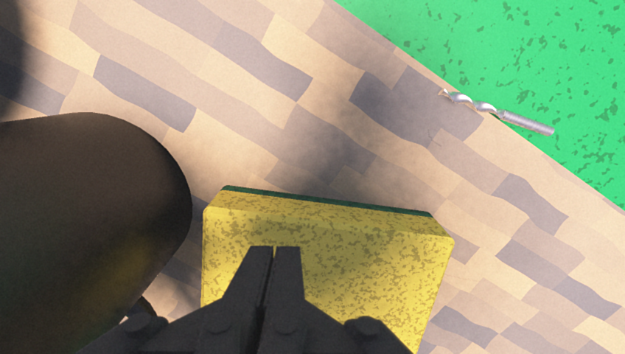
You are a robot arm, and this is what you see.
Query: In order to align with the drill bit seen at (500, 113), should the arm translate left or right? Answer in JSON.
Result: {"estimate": "right"}
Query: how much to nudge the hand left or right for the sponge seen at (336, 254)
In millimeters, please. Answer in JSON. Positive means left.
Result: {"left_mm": -22}
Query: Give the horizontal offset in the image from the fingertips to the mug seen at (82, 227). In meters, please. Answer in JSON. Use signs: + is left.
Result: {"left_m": 0.054}
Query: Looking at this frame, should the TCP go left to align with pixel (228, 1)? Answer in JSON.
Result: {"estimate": true}
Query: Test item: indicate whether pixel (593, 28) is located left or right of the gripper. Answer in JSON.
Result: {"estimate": "right"}
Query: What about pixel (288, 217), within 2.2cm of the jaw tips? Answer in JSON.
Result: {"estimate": false}
